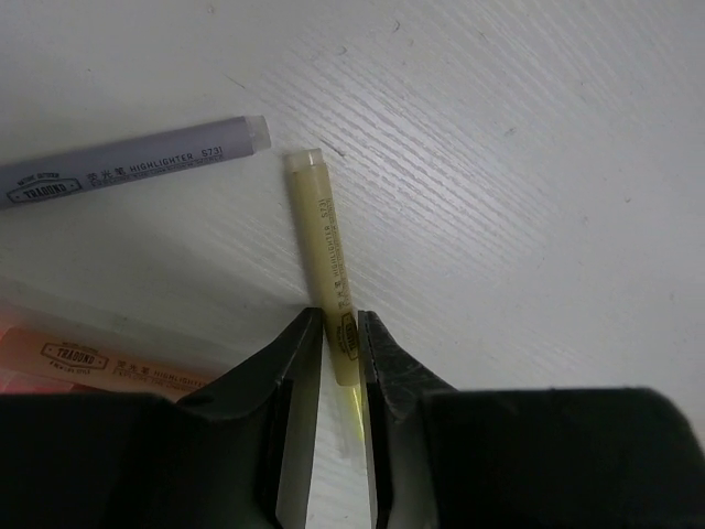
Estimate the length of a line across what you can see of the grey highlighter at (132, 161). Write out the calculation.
Physical size ≈ 1.1 cm
Endpoints: (127, 138), (136, 179)
Size in the image = √((136 − 127)² + (179 − 138)²) = 42 px
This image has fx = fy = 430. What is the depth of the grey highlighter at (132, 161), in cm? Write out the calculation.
Distance = focal length × physical size ÷ size in the image = 430 × 1.1 ÷ 42 = 11.3 cm
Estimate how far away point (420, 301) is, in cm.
16.1
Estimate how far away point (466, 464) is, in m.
0.031
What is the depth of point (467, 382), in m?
0.176
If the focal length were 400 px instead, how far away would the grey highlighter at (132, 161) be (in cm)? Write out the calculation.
Distance = focal length × physical size ÷ size in the image = 400 × 1.1 ÷ 42 = 10.5 cm
